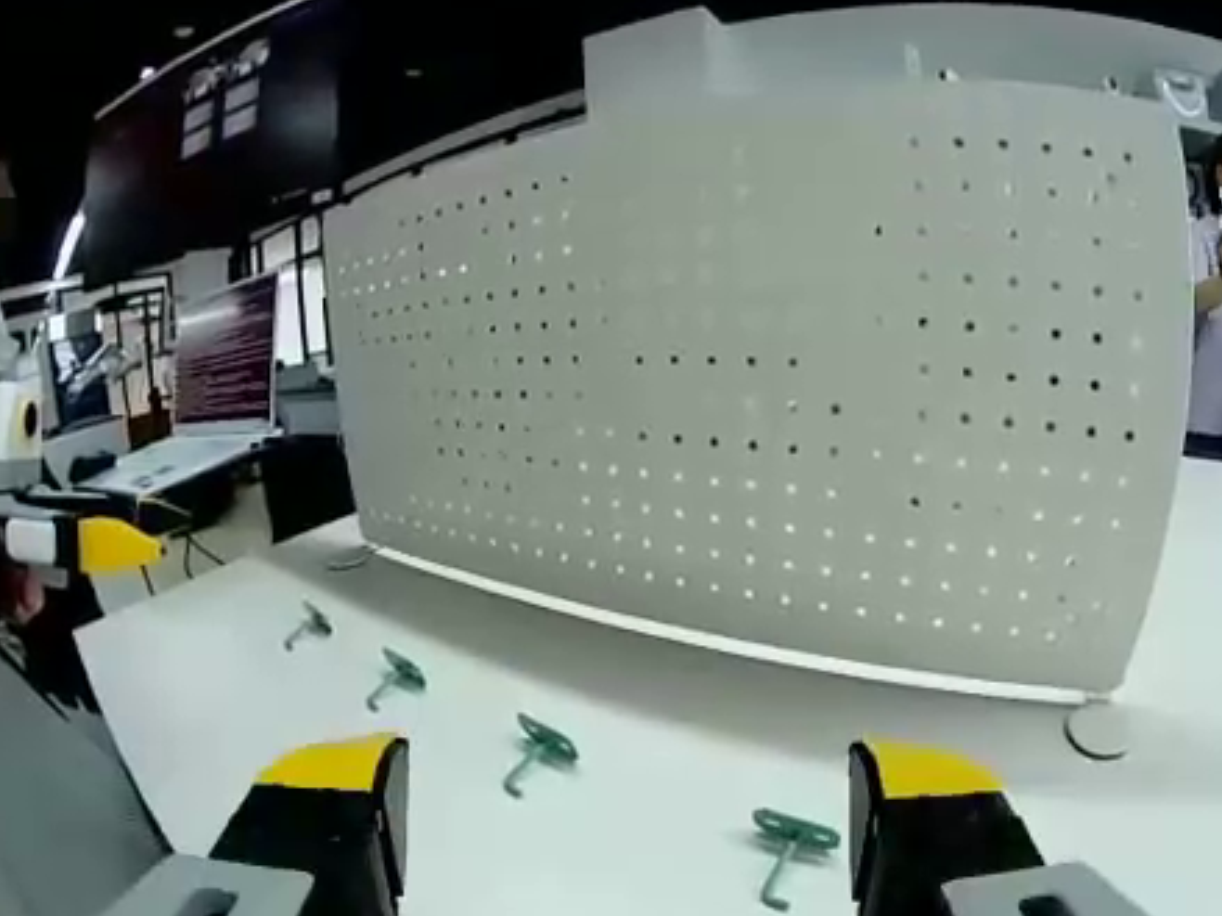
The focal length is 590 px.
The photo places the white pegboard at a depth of 30.4 cm.
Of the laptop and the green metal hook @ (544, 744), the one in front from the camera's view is the green metal hook.
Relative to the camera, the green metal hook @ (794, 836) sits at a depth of 23.0 cm.
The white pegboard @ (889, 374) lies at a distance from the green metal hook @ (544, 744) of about 28.8 cm.
